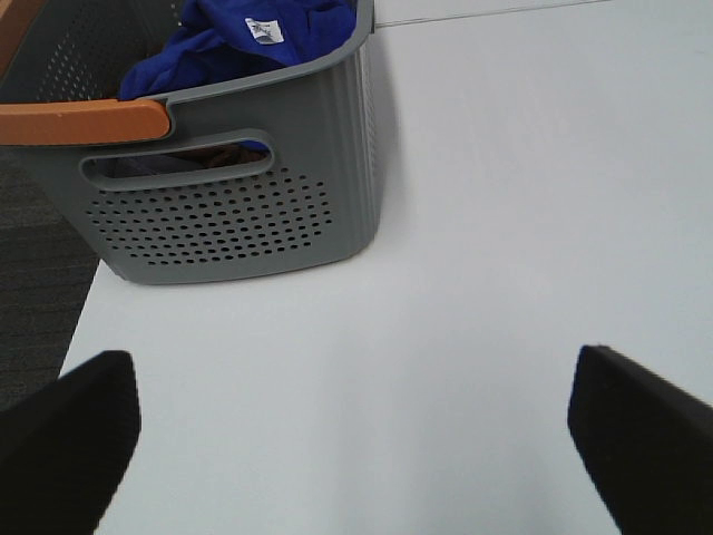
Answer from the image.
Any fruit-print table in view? No
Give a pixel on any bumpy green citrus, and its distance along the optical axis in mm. I can't tell, because I don't see any bumpy green citrus.
Distance of the orange handle at 84,120 from the lens in mm? 308 millimetres
Find the grey plastic basket. Give the pixel, then the depth in mm. 234,212, 389 millimetres
Would point 283,154 be more than 200 millimetres from the camera in this shot? Yes
How distant is point 269,177 from point 484,486 in mm? 235 millimetres
